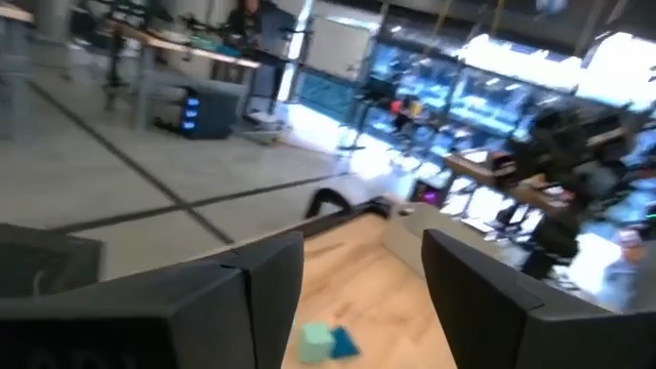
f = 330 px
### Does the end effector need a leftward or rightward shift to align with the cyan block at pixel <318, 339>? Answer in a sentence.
Relative to the gripper, the cyan block at pixel <318, 339> is on the left.

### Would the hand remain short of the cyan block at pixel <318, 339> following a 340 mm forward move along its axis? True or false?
false

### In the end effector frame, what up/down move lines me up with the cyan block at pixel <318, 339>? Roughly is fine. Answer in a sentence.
In the tool frame, the up-or-down offset from the tool line to the cyan block at pixel <318, 339> is 218 mm down.

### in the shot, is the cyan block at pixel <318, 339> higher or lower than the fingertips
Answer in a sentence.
The cyan block at pixel <318, 339> is lower in the shot.

